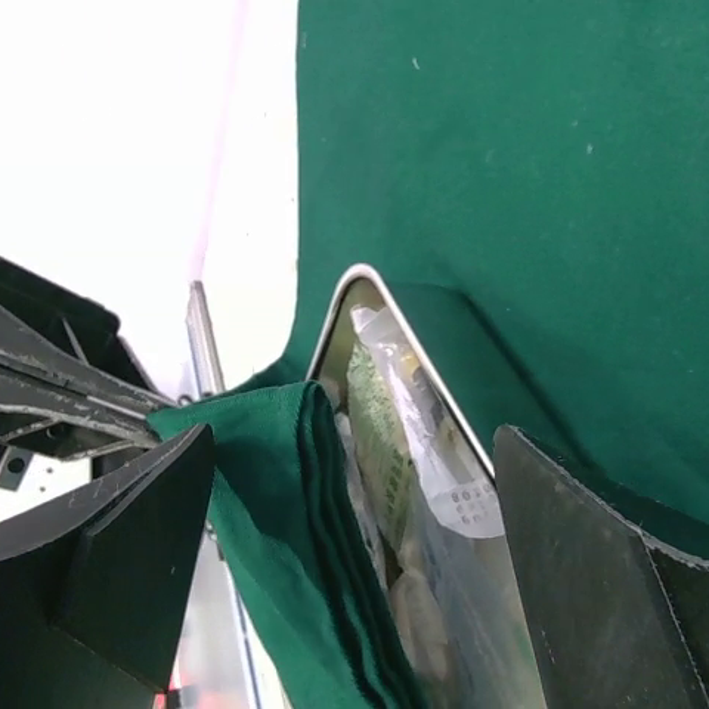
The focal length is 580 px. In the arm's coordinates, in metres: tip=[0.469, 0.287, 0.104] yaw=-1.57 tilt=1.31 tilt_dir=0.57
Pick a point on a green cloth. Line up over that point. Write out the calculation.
Green cloth: at (282, 520)
Going straight down, the gripper lands at: (353, 433)
Error right in the image ≈ -0.005 m
Error up in the image ≈ -0.021 m
Image right, in the arm's axes = (cos(yaw), sin(yaw)) = (cos(-1.57), sin(-1.57)) = (0.001, -1.000)
Image up, in the arm's axes = (-sin(yaw), cos(yaw)) = (1.000, 0.001)
Move = error right × image right + error up × image up = -0.005 × (0.001, -1.000) + (-0.021) × (1.000, 0.001) = (-0.021, 0.005) m
Target = tip + move = (0.469, 0.287) + (-0.021, 0.005) = (0.448, 0.292) m
Length of the move = √((-0.021)² + 0.005²) = 0.022 m
Lined up to begin with (within 0.02 m)? 0.022 ≥ 0.02, so no
